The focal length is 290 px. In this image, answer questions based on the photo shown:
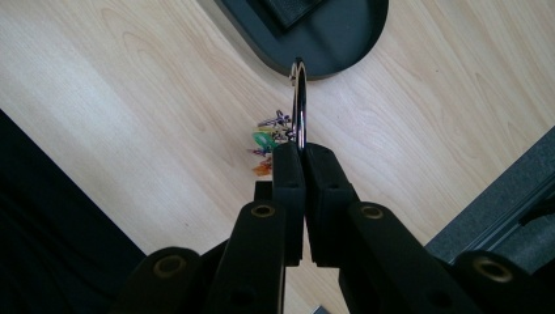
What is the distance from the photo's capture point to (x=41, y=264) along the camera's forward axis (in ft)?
1.01

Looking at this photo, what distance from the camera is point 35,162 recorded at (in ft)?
0.94

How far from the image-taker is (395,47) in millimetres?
328

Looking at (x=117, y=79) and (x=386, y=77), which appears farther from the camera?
(x=386, y=77)

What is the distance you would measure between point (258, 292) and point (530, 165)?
149.9cm

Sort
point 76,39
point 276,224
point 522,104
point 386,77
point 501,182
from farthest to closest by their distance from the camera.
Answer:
point 501,182 → point 522,104 → point 386,77 → point 76,39 → point 276,224

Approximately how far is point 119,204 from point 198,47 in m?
0.18

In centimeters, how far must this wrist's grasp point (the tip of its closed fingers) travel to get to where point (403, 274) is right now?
6.4

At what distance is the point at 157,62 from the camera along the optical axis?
29.3 cm

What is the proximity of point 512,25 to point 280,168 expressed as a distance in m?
0.42

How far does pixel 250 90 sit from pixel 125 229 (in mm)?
200

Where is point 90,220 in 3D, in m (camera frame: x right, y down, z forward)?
(-0.197, 0.068, 0.299)

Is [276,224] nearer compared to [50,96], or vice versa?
[276,224]

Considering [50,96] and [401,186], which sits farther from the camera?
[401,186]

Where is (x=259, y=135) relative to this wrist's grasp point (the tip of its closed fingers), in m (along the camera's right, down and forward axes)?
(-0.027, -0.030, 0.195)

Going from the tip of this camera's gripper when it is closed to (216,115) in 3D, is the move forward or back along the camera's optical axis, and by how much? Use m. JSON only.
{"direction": "forward", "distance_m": 0.193}

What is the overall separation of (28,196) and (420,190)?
43.5 centimetres

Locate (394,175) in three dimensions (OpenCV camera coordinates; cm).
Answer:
(14.1, 2.3, 34.0)

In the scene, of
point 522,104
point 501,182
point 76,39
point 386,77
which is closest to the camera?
point 76,39

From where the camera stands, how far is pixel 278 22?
0.29 meters

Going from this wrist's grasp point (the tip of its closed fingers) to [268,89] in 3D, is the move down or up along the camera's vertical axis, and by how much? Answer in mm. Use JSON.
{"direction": "up", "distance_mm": 80}

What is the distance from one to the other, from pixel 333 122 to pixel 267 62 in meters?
0.10

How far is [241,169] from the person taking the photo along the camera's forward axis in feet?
1.03

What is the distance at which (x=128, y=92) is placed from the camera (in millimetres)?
291

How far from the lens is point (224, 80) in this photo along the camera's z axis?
0.30m

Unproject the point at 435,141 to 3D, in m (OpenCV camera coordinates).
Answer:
(0.192, -0.018, 0.344)

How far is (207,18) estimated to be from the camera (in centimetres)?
29.6
